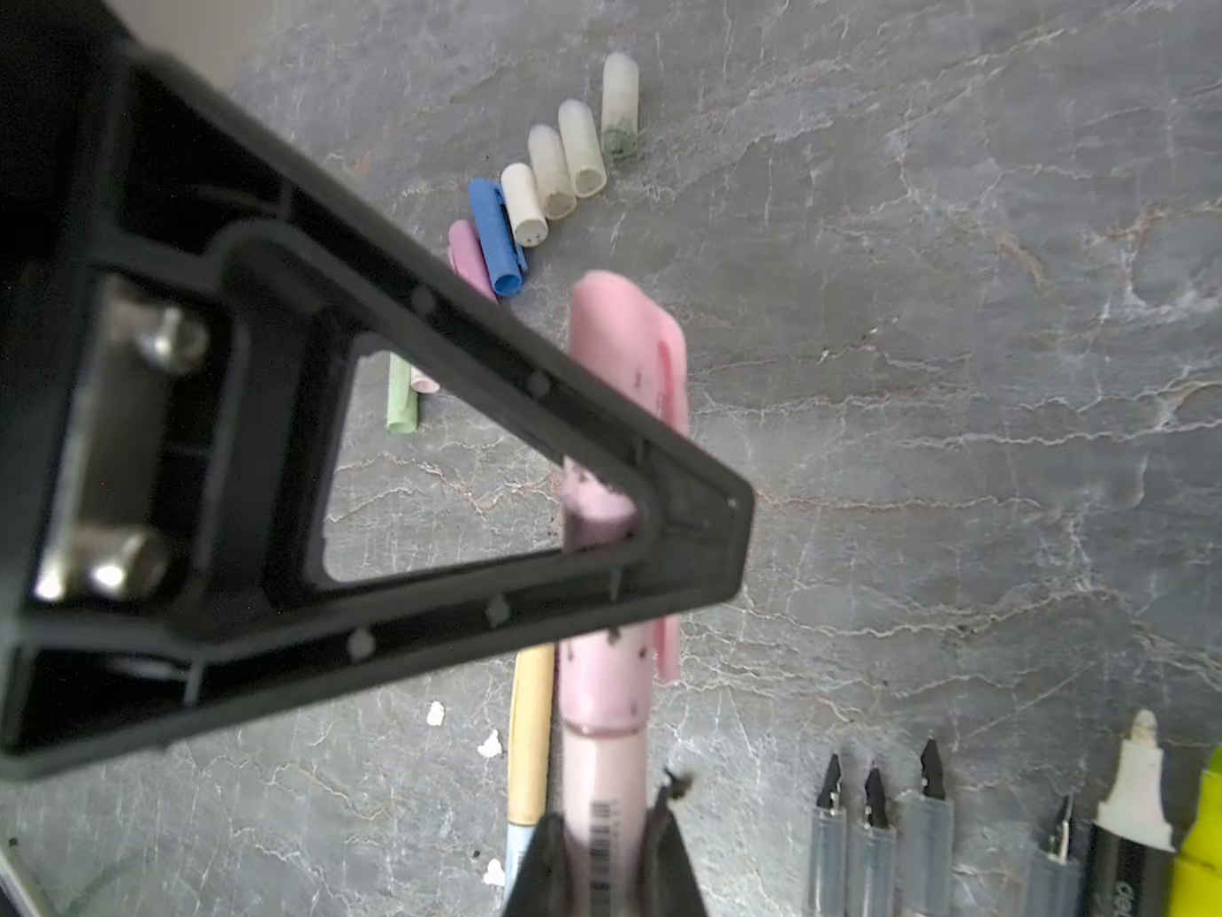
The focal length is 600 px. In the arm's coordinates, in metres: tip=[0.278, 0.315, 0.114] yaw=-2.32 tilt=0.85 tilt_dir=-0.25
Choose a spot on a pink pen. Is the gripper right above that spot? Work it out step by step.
Pink pen: at (604, 772)
Where the gripper would land: (760, 766)
Error right in the picture ≈ 0.010 m, after correcting for the viewing angle (in raw pixels, the point is left of the landing spot)
Error up in the picture ≈ 0.013 m
Picture right, in the arm's axes = (cos(yaw), sin(yaw)) = (cos(-2.32), sin(-2.32)) = (-0.681, -0.732)
Picture up, in the arm's axes = (-sin(yaw), cos(yaw)) = (0.732, -0.681)
Move = error right × picture right + error up × picture up = 0.010 × (-0.681, -0.732) + 0.013 × (0.732, -0.681) = (0.003, -0.016) m
Goal = tip + move = (0.278, 0.315) + (0.003, -0.016) = (0.281, 0.299) m
Distance to move = √(0.003² + (-0.016)²) = 0.016 m
Lined up (within 0.02 m)? 0.016 < 0.02, so yes
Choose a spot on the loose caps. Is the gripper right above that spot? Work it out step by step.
Loose caps: at (550, 184)
Where the gripper would land: (760, 766)
Error right in the picture ≈ -0.069 m
Error up in the picture ≈ 0.213 m
Picture right, in the arm's axes = (cos(yaw), sin(yaw)) = (cos(-2.32), sin(-2.32)) = (-0.681, -0.732)
Picture up, in the arm's axes = (-sin(yaw), cos(yaw)) = (0.732, -0.681)
Move = error right × picture right + error up × picture up = -0.069 × (-0.681, -0.732) + 0.213 × (0.732, -0.681) = (0.203, -0.095) m
Goal = tip + move = (0.278, 0.315) + (0.203, -0.095) = (0.481, 0.220) m
Distance to move = √(0.203² + (-0.095)²) = 0.224 m
Lined up (within 0.02 m)? 0.224 ≥ 0.02, so no
